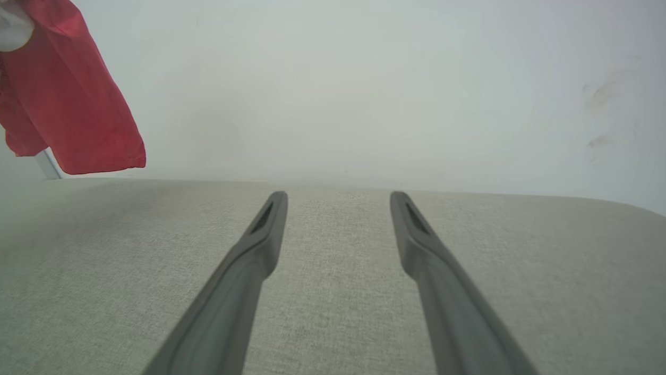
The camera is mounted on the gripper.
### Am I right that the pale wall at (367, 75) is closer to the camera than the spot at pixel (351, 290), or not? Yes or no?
no

